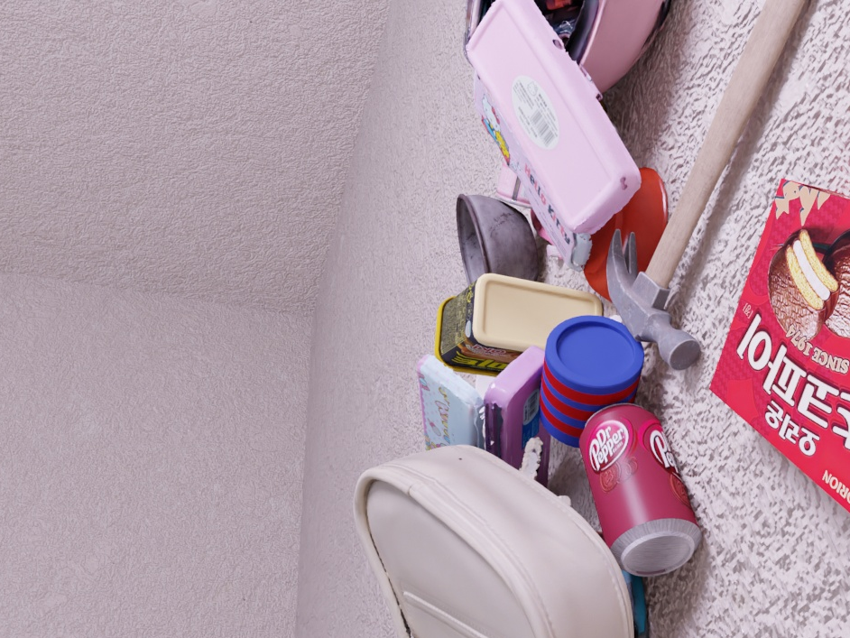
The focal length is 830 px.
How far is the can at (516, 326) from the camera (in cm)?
77.0
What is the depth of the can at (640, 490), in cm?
58.4
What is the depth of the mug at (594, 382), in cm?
66.0
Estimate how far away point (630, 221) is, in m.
0.697
